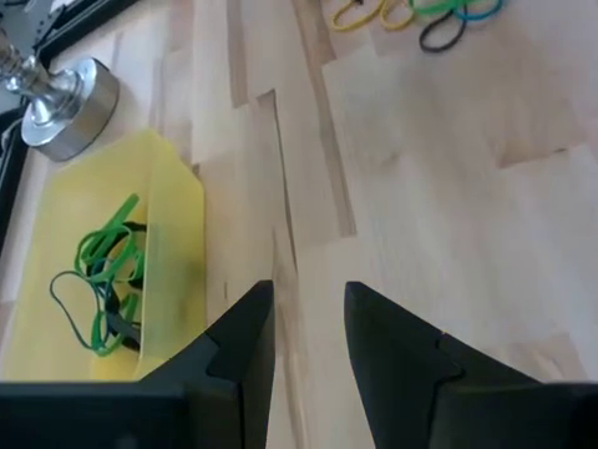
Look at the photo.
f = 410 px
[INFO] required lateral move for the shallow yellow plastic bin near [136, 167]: left
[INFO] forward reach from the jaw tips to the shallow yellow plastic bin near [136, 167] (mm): 237
